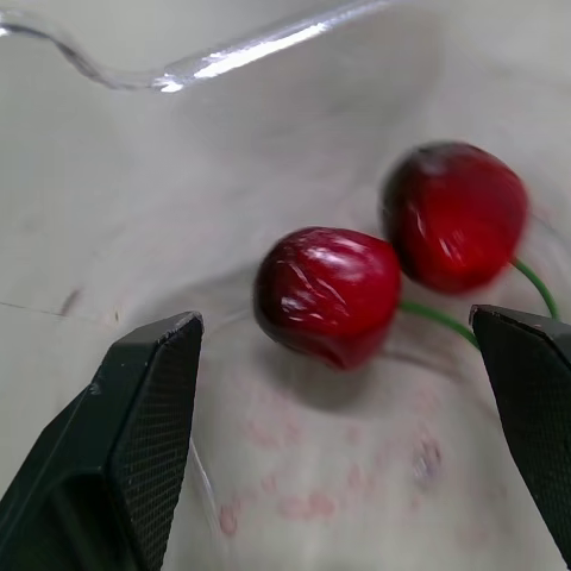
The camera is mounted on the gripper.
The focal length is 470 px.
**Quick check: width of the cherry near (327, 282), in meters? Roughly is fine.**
0.03

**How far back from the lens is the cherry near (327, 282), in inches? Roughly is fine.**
4

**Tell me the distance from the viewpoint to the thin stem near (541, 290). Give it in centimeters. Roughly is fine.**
12

